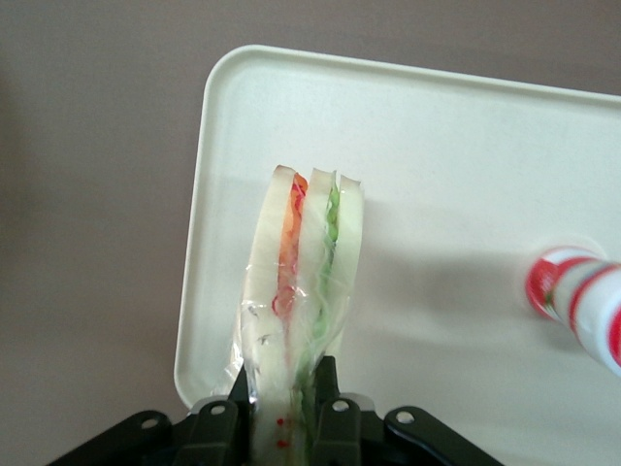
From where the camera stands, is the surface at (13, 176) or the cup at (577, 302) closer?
The cup at (577, 302).
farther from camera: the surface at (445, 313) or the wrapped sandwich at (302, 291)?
The surface at (445, 313).
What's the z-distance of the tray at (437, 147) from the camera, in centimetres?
Approx. 24.5 centimetres.
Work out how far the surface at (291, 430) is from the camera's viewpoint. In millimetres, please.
Approx. 125 millimetres.
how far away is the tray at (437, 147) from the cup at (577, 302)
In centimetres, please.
Approx. 12.0 centimetres.
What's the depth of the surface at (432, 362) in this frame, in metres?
Approx. 0.267 metres.
